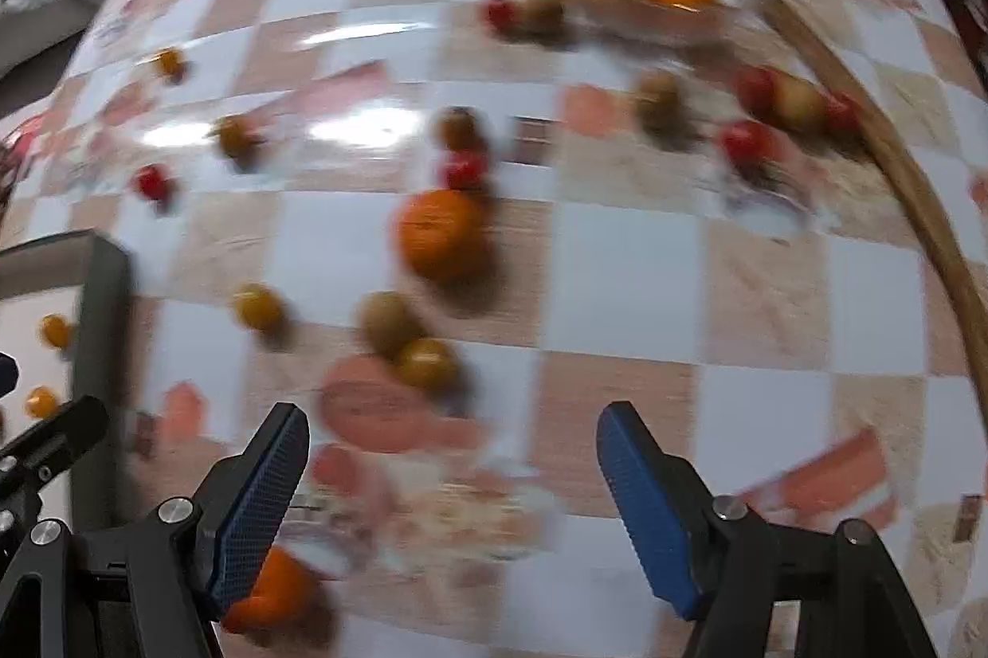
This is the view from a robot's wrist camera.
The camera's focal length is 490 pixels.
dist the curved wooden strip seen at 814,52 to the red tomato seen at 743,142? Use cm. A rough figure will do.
10 centimetres
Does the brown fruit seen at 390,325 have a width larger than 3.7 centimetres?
No
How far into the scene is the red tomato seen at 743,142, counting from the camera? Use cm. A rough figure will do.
18 centimetres
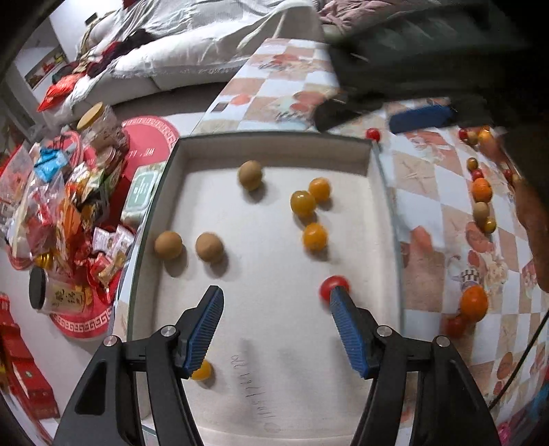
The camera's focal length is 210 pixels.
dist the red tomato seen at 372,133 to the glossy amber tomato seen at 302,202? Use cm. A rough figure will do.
14 centimetres
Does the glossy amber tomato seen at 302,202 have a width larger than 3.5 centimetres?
No
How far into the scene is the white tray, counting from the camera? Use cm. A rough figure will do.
14 centimetres
